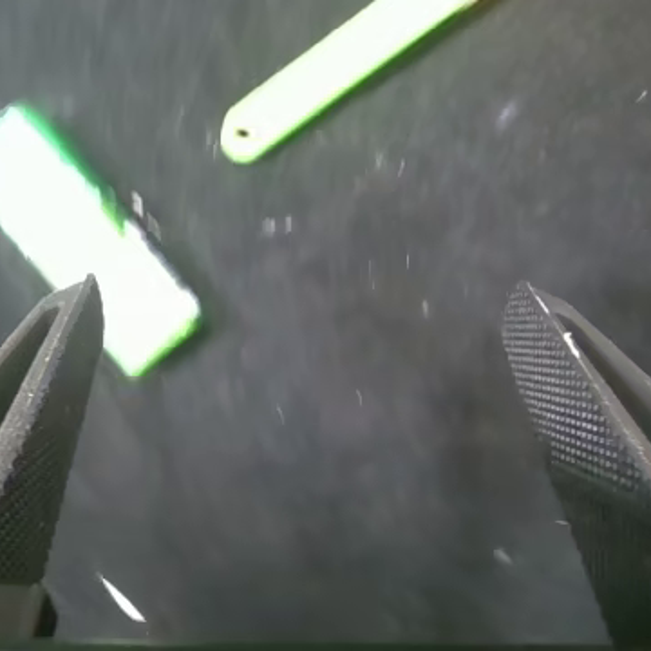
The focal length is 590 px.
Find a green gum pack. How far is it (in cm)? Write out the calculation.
Position in the image: (84, 235)
Edges: (38, 271), (118, 203)
Size in pixels = √((118 − 38)² + (271 − 203)²) = 105 px
Physical size ≈ 3.2 cm
Distance = focal length × physical size / size in pixels = 590 × 3.2 / 105 = 18.0 cm
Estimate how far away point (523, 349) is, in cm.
12.6
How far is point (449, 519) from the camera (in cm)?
19.3
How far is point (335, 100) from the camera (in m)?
0.168
